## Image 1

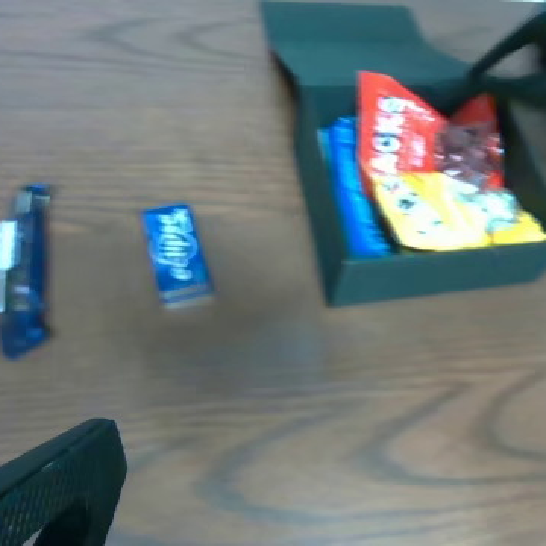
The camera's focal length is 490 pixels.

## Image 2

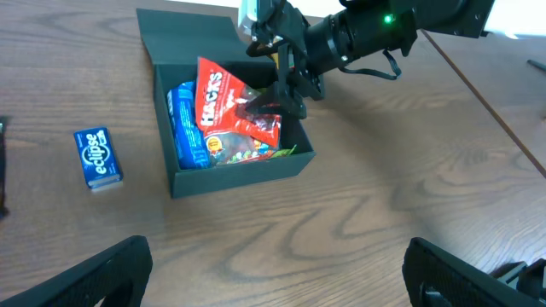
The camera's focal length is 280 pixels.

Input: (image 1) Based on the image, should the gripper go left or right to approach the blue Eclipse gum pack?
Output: left
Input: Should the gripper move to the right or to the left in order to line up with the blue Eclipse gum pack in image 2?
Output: left
